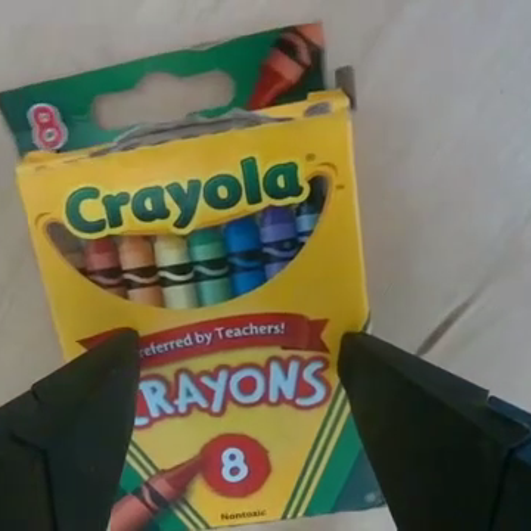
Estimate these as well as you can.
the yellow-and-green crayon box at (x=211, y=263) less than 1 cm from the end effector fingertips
no

